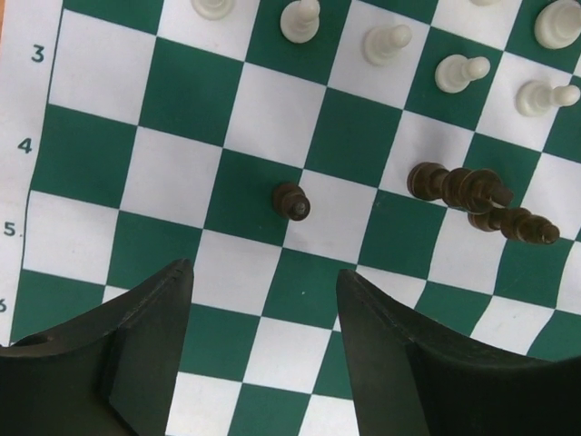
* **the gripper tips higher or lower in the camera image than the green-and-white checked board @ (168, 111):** lower
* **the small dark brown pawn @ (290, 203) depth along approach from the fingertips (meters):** 0.024
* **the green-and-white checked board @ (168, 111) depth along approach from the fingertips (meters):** 0.060
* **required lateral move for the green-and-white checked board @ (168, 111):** left
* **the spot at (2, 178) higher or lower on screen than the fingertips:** higher
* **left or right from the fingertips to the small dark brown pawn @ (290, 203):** right
